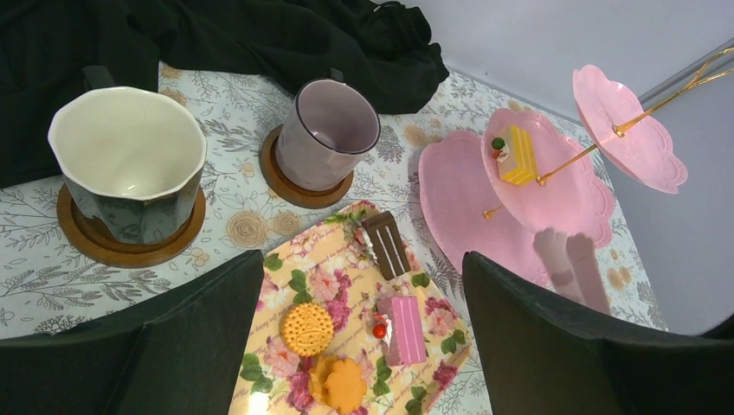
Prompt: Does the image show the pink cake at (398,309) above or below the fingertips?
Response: Below

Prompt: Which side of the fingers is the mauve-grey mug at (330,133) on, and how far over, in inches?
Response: Left: 1.7 inches

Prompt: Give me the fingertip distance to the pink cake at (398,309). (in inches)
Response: About 9.4 inches

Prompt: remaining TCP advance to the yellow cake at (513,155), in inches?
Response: About 9.1 inches

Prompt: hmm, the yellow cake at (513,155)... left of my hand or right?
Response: Right

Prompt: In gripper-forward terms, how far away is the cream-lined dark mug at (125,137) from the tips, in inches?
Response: About 5.3 inches

